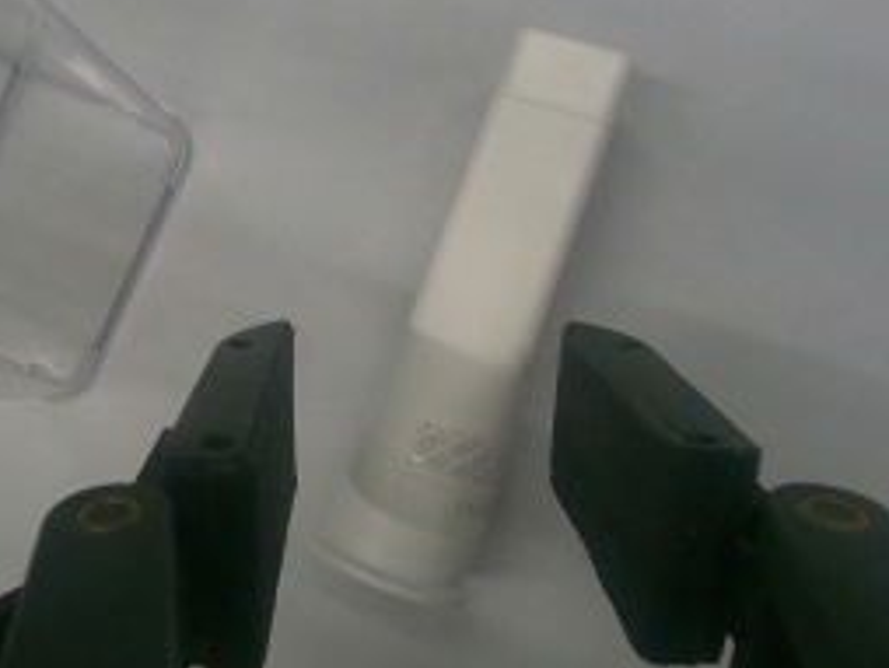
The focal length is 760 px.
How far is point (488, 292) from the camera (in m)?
0.114
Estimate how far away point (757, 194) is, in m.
0.129
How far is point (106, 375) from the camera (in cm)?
14.7
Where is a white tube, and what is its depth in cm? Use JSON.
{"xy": [411, 505], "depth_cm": 11.2}
